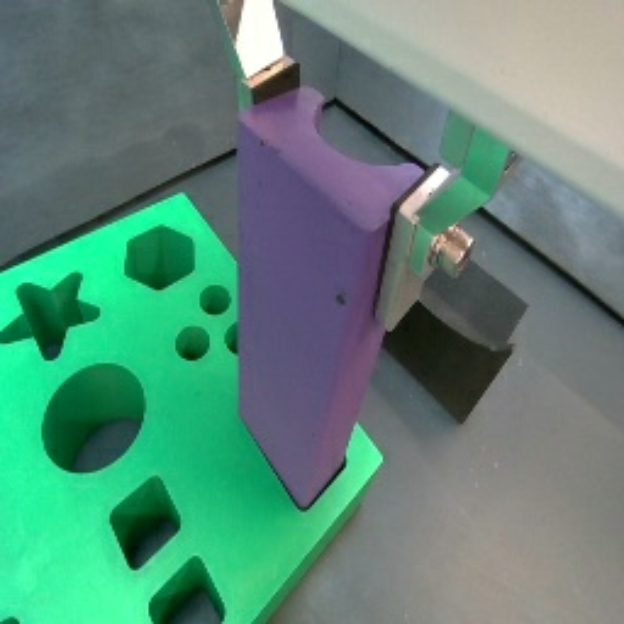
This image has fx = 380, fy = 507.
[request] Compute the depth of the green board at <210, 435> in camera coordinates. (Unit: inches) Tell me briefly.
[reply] The depth of the green board at <210, 435> is 8.6 in.
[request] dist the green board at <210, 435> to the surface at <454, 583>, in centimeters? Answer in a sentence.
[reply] Measured in 3D, the distance from the green board at <210, 435> to the surface at <454, 583> is 17.3 cm.
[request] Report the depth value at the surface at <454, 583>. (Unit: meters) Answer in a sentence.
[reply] From where the picture was taken, the surface at <454, 583> is about 0.246 m away.
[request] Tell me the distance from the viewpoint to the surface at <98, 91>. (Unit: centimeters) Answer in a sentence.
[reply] The camera sees the surface at <98, 91> at a depth of 35.2 cm.
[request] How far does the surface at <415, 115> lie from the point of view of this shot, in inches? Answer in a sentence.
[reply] Along the camera's viewing axis, the surface at <415, 115> is 19.7 in out.
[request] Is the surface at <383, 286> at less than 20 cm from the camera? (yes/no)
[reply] yes
